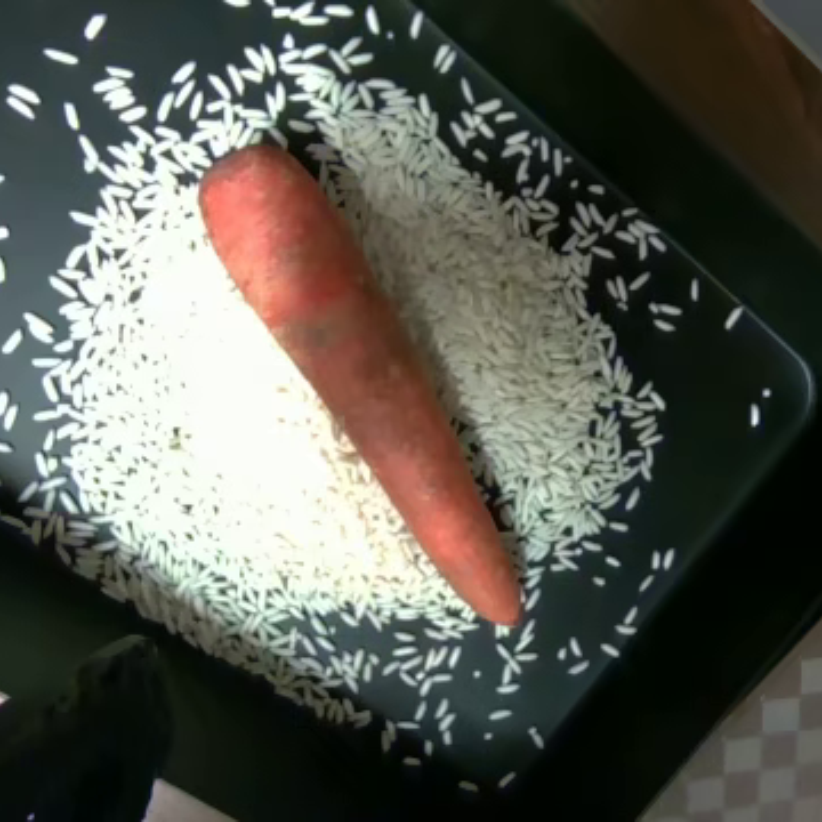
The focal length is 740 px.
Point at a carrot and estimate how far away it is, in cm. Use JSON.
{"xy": [284, 240], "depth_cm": 15.8}
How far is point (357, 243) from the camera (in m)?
0.19
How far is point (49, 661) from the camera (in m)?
0.17
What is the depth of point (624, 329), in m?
0.20
